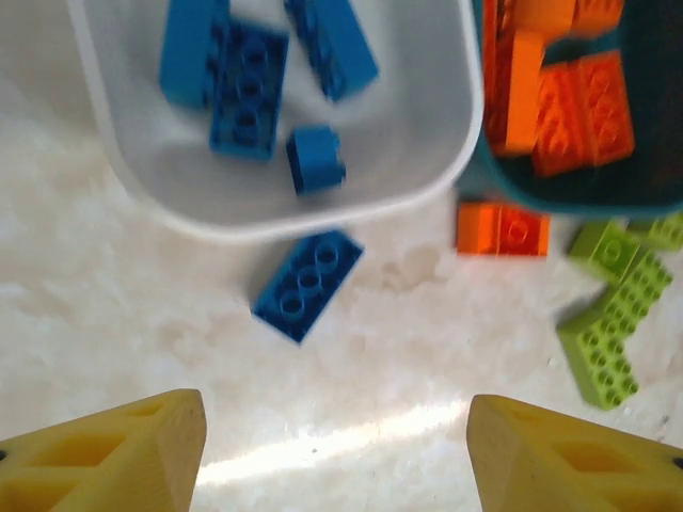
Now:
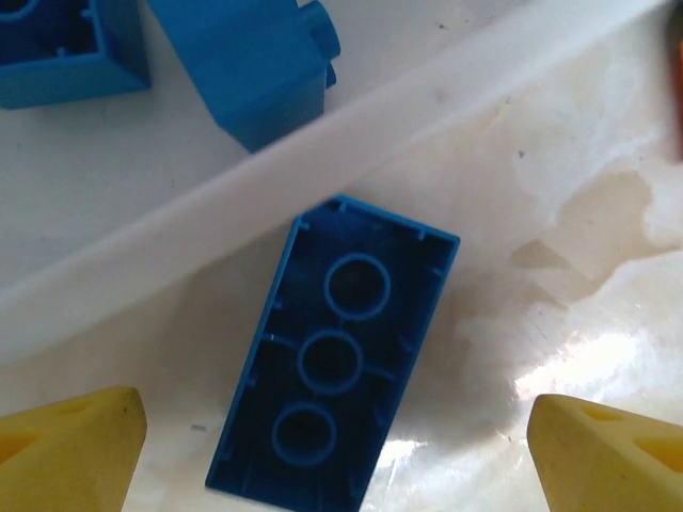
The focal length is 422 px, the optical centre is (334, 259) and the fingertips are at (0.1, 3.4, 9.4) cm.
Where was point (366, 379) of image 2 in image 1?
[318, 294]
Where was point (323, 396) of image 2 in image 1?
[303, 296]
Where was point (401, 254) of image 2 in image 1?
[344, 249]
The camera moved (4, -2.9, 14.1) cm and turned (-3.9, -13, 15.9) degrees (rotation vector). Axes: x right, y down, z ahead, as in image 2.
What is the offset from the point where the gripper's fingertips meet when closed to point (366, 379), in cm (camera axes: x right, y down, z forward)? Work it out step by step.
Match in image 1: (318, 294)
Lens distortion: small
With the camera's turn undone = (318, 294) rotated by (3.9, 13, -15.9) degrees = (420, 256)
Shift in y = 256 - 379 = -123 px
Pixels from centre = 256 - 259 = -3 px
Depth = (focal length × move down - pixels from centre × move ahead) / shift = (422 × (-2.9) - (-3) × 14.1) / (-123) = (-1223.8 - (-42.3)) / (-123) = -1181.5 / (-123) = 9.6 cm
Right of the camera = (x - centre x) × depth / focal length = (366 - 334) × 9.6 / 422 = 0.7 cm
Down from the camera = (y - centre y) × depth / focal length = (379 - 259) × 9.6 / 422 = 2.7 cm
Offset = (right, down, depth) - fingertips = (0.7, 2.7, 9.6) - (0.1, 3.4, 9.4) = (0.6, -0.7, 0.2) cm
Would the fingertips close on that exact spot? maybe
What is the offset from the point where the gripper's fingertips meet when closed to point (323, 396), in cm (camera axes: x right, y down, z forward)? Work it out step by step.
Match in image 1: (303, 296)
Lens distortion: small
With the camera's turn undone = (303, 296) rotated by (3.9, 13, -15.9) degrees = (406, 261)
Shift in y = 261 - 396 = -135 px
Pixels from centre = 261 - 259 = 2 px
Depth = (focal length × move down - pixels from centre × move ahead) / shift = (422 × (-2.9) - 2 × 14.1) / (-135) = (-1223.8 - 28.2) / (-135) = -1252 / (-135) = 9.3 cm
Right of the camera = (x - centre x) × depth / focal length = (323 - 334) × 9.3 / 422 = -0.2 cm
Down from the camera = (y - centre y) × depth / focal length = (396 - 259) × 9.3 / 422 = 3.0 cm
Offset = (right, down, depth) - fingertips = (-0.2, 3.0, 9.3) - (0.1, 3.4, 9.4) = (-0.3, -0.4, -0.1) cm
Would the fingertips close on that exact spot? yes
